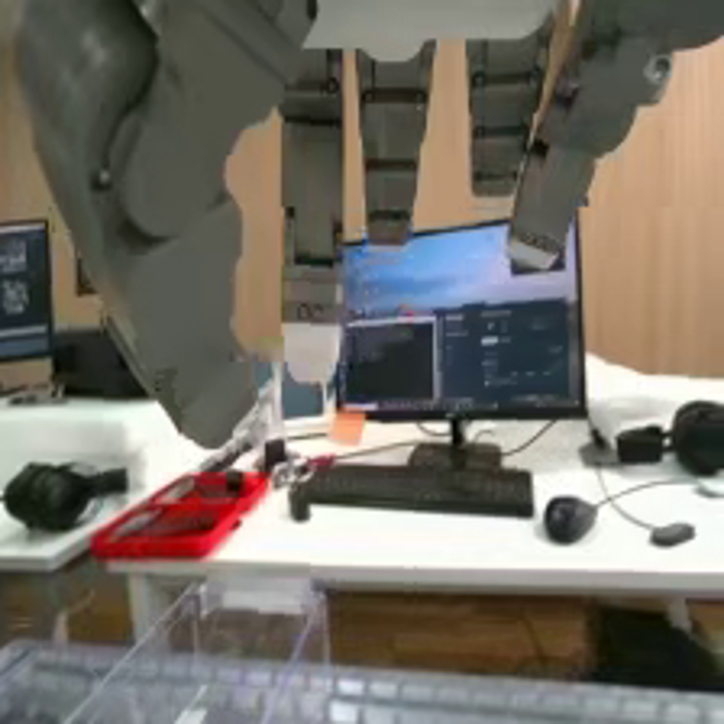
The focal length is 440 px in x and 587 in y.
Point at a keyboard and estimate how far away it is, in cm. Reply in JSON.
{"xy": [509, 492], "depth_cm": 77.3}
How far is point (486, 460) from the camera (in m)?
0.932
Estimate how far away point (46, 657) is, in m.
0.380
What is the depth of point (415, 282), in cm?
100.6
